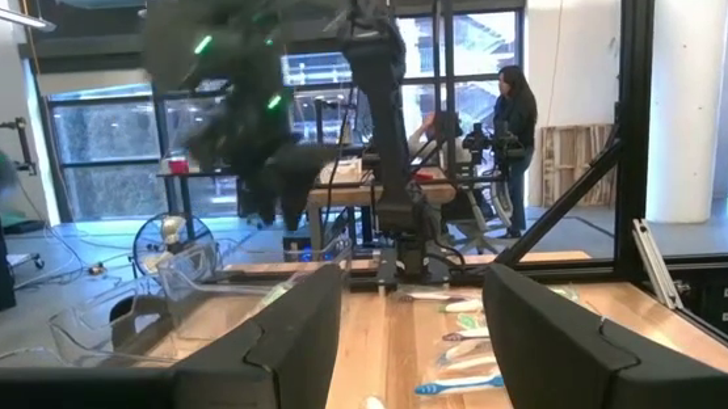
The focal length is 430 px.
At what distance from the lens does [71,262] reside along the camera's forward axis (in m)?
3.77

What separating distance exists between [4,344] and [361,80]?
3.04 metres

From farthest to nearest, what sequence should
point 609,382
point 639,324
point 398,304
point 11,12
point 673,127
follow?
point 11,12 > point 673,127 > point 398,304 > point 639,324 > point 609,382

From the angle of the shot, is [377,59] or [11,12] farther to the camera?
[11,12]

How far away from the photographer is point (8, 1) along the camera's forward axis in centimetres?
428.2

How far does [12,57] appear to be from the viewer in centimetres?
441.2

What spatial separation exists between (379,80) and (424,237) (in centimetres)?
27.1

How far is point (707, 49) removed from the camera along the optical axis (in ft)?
11.49

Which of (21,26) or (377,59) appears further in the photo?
(21,26)

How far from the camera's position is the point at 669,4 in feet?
11.72

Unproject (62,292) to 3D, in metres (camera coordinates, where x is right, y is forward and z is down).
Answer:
(-2.359, 3.382, 0.693)

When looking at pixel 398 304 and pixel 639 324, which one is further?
pixel 398 304

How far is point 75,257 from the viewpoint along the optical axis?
3.88m

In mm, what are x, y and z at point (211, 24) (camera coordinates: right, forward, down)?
(-127, 360, -151)

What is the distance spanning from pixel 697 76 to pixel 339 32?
167.99 inches

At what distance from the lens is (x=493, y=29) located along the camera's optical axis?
4.40m

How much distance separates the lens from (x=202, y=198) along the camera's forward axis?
14.122 ft

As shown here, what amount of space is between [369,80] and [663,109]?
4079mm

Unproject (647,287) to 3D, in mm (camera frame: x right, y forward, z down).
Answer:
(457, 661, 134)

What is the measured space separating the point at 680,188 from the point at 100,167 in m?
5.87

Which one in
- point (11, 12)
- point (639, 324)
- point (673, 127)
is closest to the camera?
point (639, 324)

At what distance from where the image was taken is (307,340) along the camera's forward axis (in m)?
0.07

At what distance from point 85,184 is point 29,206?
54.9 centimetres
